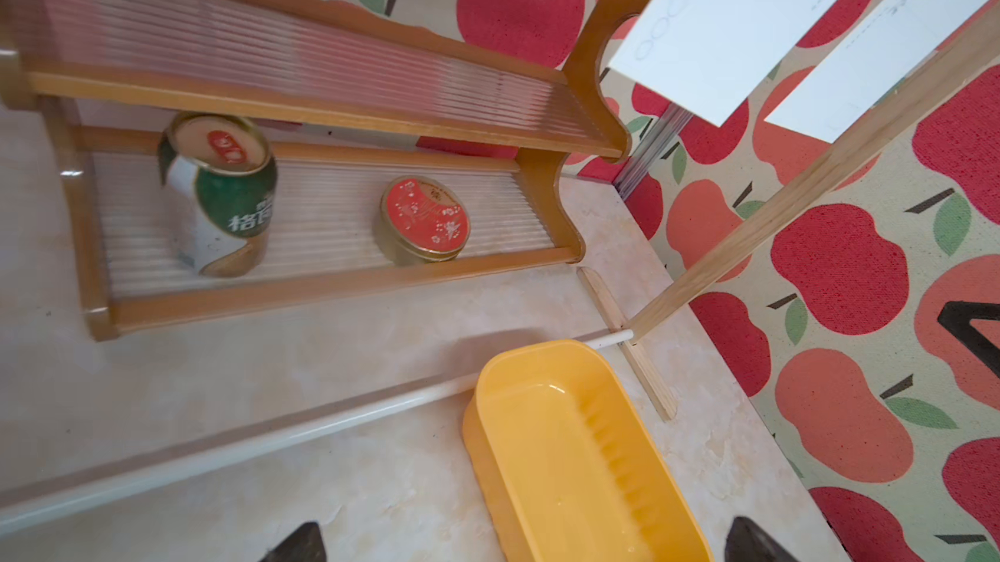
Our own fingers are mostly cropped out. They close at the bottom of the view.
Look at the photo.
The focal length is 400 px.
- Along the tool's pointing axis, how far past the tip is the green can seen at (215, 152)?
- About 20.5 cm.
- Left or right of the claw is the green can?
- Left.
